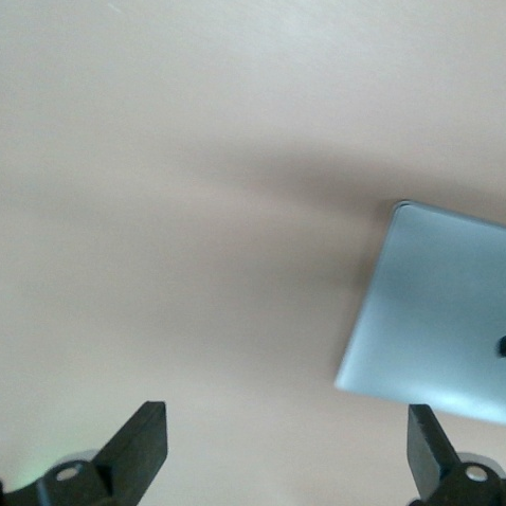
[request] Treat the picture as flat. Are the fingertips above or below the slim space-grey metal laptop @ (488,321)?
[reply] Below.
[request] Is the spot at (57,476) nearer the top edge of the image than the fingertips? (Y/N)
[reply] N.
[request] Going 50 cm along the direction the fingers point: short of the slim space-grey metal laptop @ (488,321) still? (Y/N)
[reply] N.
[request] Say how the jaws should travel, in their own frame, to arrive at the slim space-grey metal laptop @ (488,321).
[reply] 18.0 cm to the right, 2.1 cm down and 23.4 cm forward.
